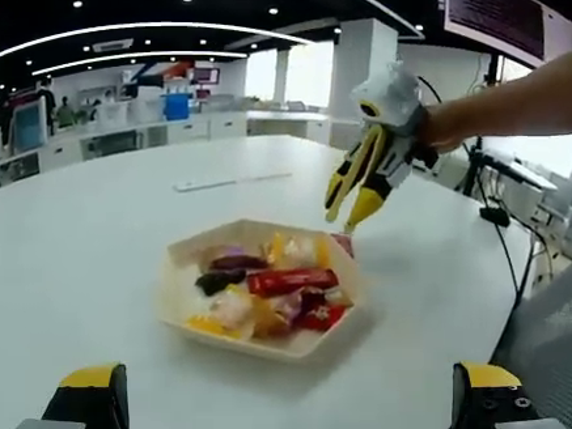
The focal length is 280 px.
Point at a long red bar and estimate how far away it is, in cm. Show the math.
Pixel: (292, 281)
Opposite edges: (248, 284), (338, 280)
Apparent size = sqrt((338 - 248)^2 + (284 - 280)^2) = 90 px
Physical size ≈ 9.6 cm
Distance from the camera = focal length * physical size / apparent size = 280 * 9.6 / 90 = 29.9 cm
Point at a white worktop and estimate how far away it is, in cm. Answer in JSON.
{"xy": [55, 258], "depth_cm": 29.9}
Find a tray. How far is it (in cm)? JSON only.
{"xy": [174, 298], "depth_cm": 25.0}
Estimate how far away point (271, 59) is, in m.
5.42
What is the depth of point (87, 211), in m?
0.44
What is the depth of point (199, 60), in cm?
557.5
